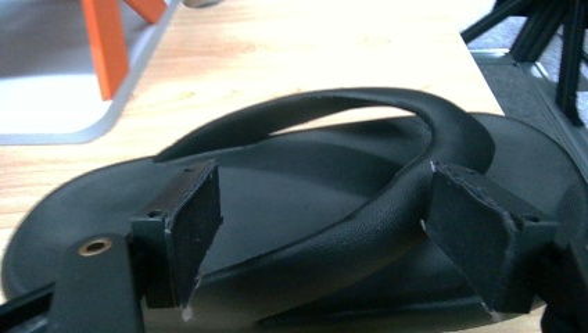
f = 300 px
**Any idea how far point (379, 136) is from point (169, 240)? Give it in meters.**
Estimated: 0.130 m.

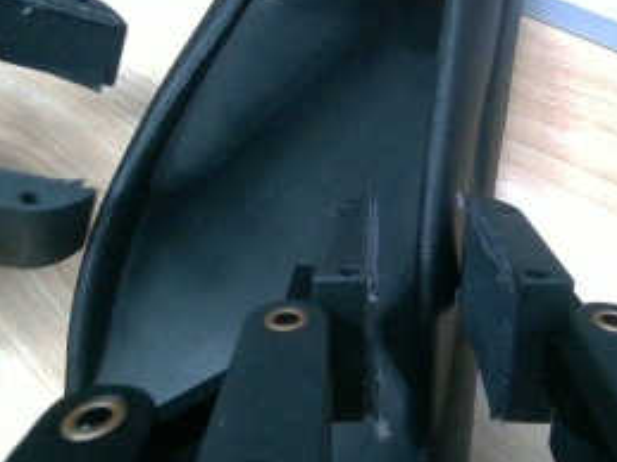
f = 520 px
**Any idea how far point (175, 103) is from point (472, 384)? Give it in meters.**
Estimated: 0.128 m.

